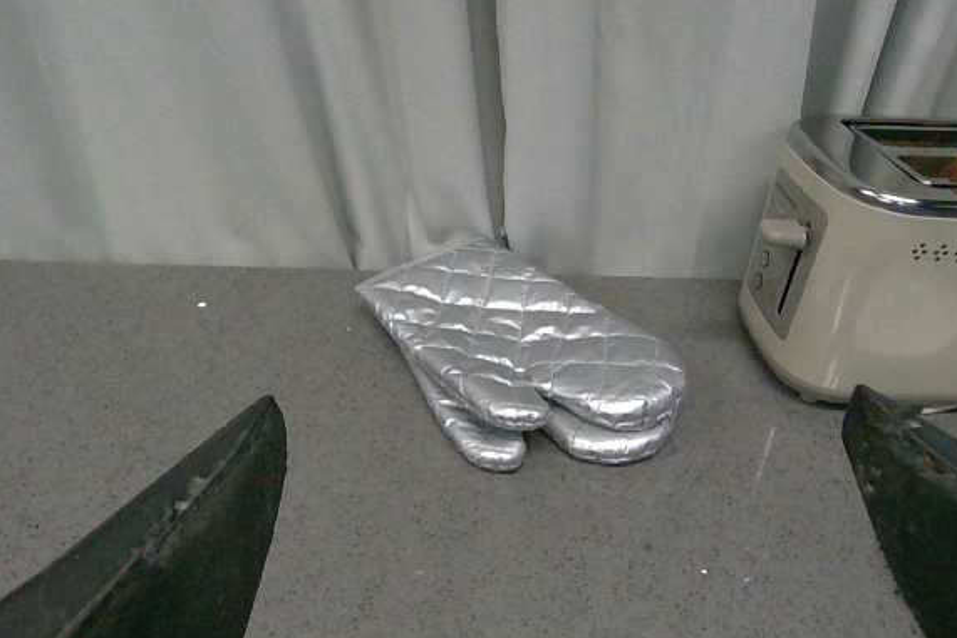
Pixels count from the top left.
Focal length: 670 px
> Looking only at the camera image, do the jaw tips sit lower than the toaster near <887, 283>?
yes
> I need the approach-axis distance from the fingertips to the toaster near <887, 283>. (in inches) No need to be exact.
12in
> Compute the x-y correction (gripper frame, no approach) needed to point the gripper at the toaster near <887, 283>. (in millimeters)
right by 254mm, down by 152mm
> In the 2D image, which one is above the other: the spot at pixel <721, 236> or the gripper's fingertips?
the spot at pixel <721, 236>
